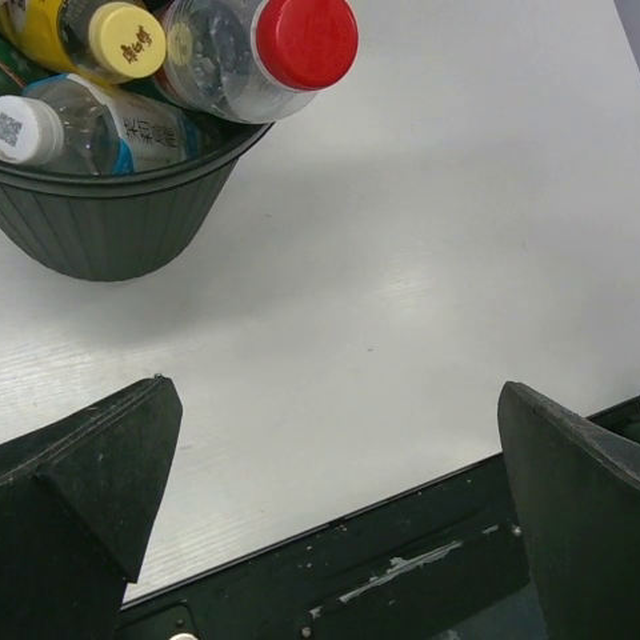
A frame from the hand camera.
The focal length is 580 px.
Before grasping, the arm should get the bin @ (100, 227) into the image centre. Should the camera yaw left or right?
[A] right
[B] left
B
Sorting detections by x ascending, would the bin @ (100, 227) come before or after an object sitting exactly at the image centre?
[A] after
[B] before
B
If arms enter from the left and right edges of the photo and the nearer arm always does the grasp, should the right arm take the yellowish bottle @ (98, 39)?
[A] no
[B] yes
A
